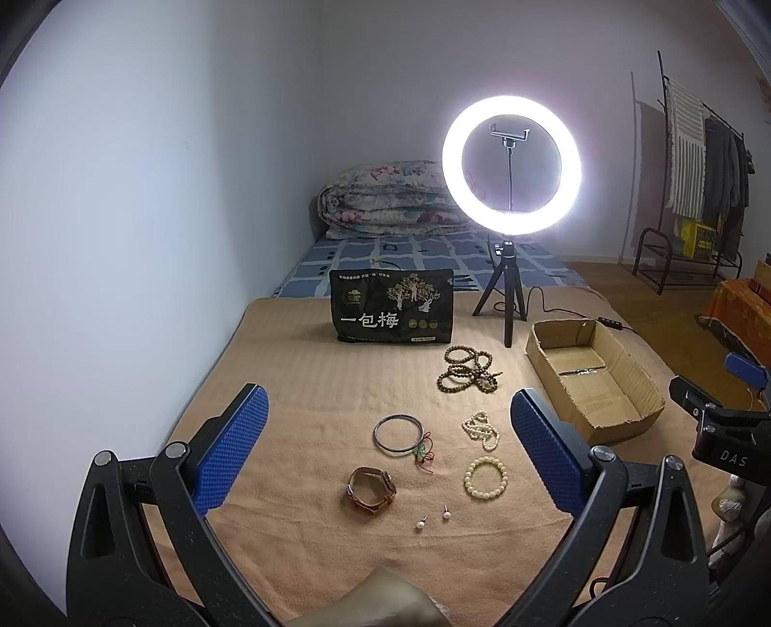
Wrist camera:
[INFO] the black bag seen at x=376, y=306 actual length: 0.24 meters
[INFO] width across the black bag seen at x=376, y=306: 0.14 meters
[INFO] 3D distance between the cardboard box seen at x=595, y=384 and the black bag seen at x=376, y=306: 0.45 meters
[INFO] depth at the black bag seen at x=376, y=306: 0.57 meters
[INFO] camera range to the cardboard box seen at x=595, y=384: 0.42 meters
